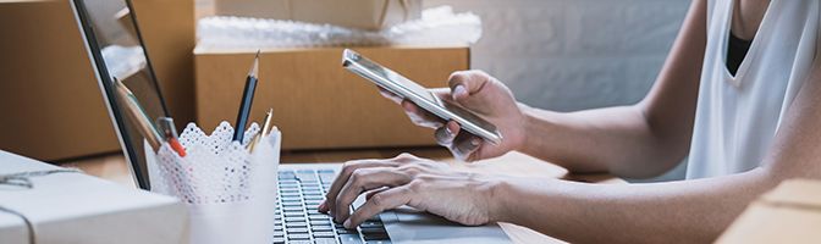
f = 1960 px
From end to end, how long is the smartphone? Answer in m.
0.15 m.
